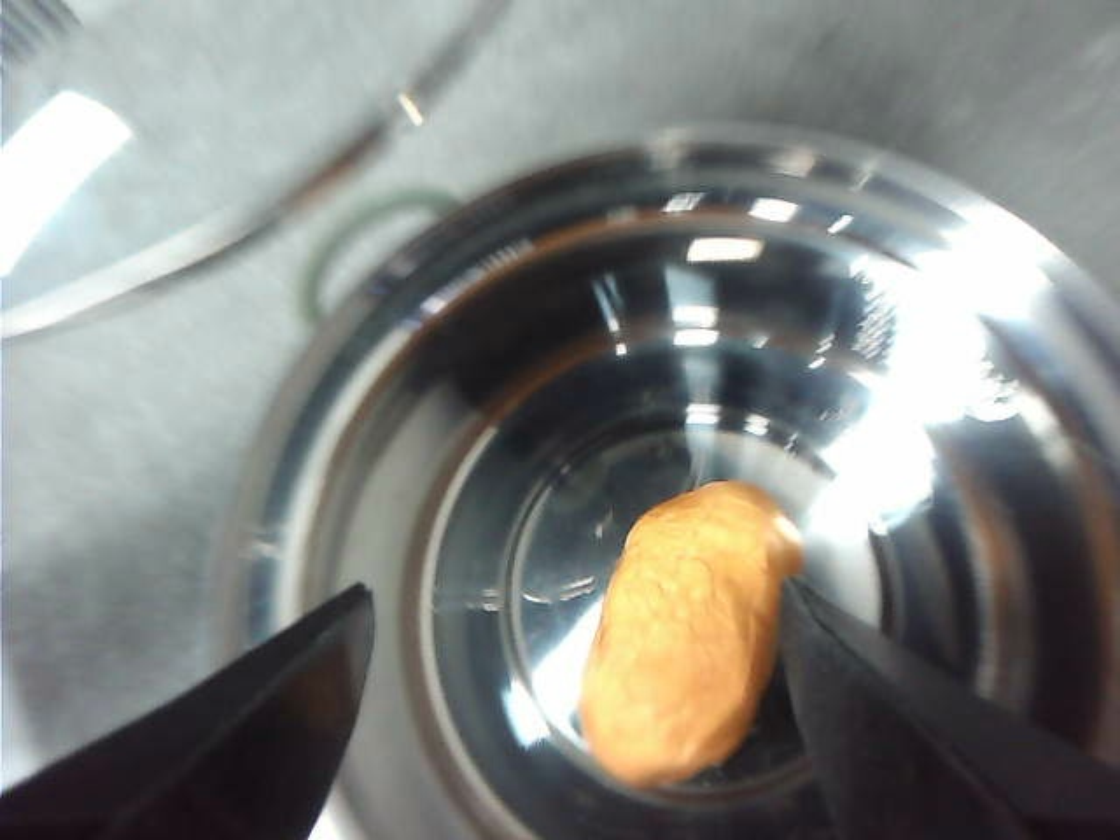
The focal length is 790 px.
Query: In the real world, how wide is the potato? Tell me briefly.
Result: Somewhere near 4.7 cm.
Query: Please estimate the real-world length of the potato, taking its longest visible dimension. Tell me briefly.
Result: Around 8.6 cm, longest side.
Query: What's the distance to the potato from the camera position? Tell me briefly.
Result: 20.9 cm or so.
